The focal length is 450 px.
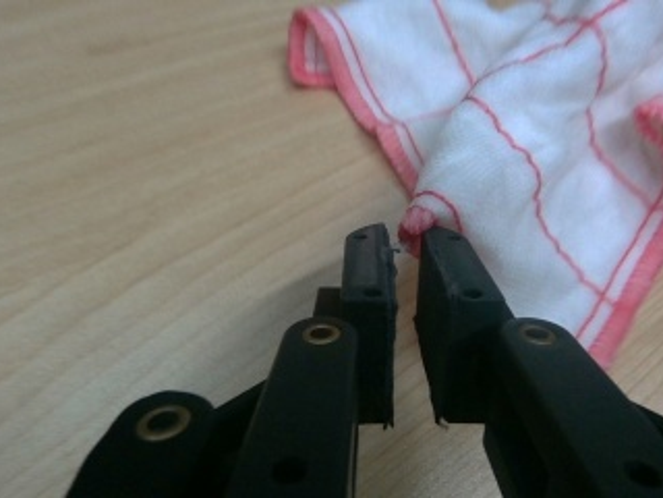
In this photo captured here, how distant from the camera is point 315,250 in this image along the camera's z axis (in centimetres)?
14.1

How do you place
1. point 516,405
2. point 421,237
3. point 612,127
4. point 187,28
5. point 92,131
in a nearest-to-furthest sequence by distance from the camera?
point 516,405
point 421,237
point 612,127
point 92,131
point 187,28

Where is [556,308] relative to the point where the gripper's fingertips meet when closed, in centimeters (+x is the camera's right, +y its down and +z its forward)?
(4.4, 0.9, 0.6)

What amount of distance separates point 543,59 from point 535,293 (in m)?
0.073

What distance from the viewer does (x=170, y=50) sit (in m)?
0.186

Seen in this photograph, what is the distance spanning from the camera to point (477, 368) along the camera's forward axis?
0.074m

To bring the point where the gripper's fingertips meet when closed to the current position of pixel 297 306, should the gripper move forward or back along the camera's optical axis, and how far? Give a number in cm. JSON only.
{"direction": "forward", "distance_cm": 1.9}

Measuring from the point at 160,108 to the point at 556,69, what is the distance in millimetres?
137

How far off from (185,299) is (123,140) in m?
0.068

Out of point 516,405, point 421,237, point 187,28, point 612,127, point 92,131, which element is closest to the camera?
point 516,405

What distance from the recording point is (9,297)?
13.2cm

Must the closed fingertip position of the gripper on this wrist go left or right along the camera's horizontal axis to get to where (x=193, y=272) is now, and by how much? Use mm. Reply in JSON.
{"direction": "left", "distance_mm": 58}

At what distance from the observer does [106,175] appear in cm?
15.4

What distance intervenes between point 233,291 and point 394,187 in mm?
64

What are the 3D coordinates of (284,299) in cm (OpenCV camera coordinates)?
(-1.3, 1.5, 13.2)

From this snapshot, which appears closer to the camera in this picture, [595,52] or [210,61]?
[595,52]

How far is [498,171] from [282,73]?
106 mm

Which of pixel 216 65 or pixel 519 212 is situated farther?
pixel 216 65

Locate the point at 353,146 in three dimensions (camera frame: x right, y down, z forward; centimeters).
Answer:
(0.8, -3.7, 16.2)

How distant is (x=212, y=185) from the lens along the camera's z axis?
0.152m

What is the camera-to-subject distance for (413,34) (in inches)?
6.67

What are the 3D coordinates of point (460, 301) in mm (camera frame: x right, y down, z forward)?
(21, 9, 72)

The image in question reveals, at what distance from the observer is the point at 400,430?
0.114m

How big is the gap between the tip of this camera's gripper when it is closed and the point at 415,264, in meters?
0.019

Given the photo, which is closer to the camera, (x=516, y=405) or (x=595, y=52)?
(x=516, y=405)

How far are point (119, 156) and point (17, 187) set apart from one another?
3.2 centimetres

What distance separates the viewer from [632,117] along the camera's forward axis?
5.77 inches
